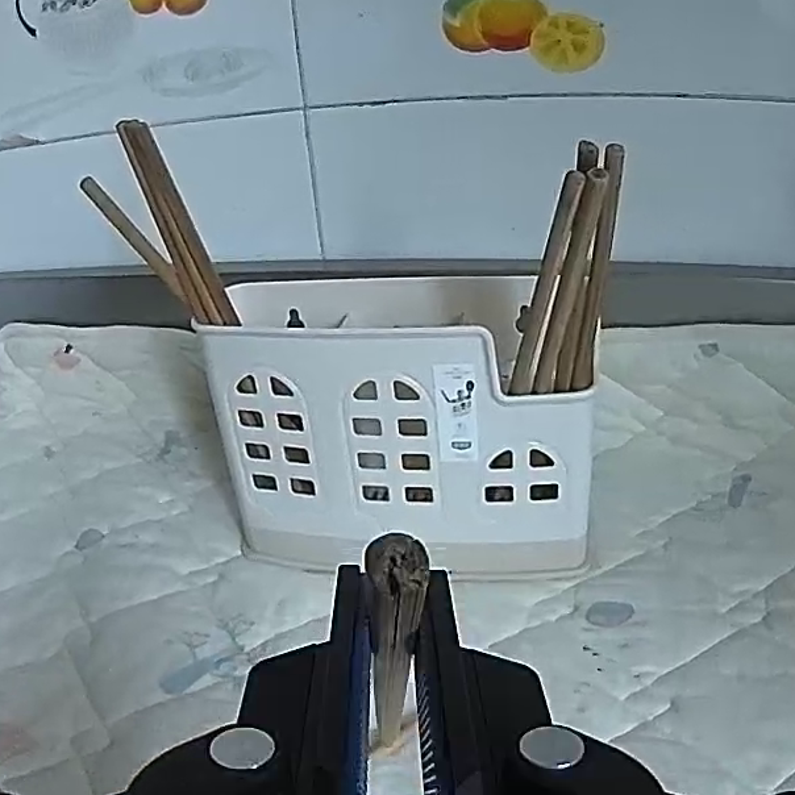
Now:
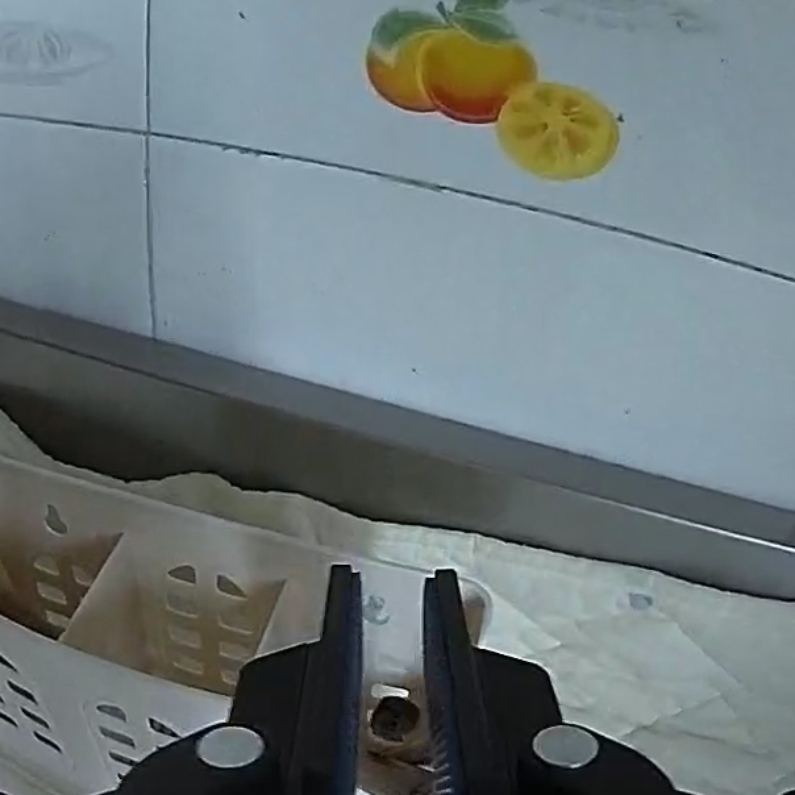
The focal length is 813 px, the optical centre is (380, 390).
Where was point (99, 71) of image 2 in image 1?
[264, 73]
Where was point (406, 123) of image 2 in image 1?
[474, 60]
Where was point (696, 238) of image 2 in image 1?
[669, 86]
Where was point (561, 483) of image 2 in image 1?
[631, 278]
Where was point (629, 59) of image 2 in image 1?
out of view
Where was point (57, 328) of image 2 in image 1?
[248, 269]
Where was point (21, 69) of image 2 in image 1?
[205, 83]
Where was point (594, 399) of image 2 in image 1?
[638, 216]
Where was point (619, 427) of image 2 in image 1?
[660, 233]
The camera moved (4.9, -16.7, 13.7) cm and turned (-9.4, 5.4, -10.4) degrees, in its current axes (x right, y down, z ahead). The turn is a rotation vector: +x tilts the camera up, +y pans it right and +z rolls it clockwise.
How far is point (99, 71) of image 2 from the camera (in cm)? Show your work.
Same point in image 1: (264, 73)
Lens distortion: too large to triangulate
Estimated depth ≈ 32.9 cm
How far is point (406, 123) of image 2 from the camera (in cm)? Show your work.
Same point in image 1: (474, 60)
Lens distortion: too large to triangulate
Estimated depth ≈ 30.5 cm
